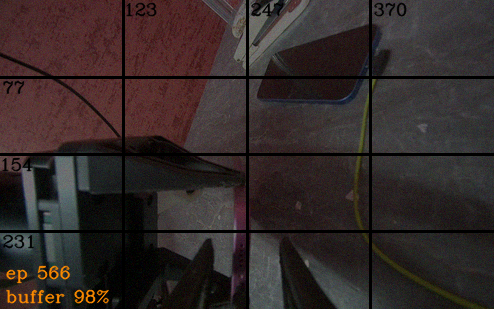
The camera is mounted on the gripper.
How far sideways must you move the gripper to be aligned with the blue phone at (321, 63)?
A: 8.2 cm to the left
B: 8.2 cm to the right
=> B
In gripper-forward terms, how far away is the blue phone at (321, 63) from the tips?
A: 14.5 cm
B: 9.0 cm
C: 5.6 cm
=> A
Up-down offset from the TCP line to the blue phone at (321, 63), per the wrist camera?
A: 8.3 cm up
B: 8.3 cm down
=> A
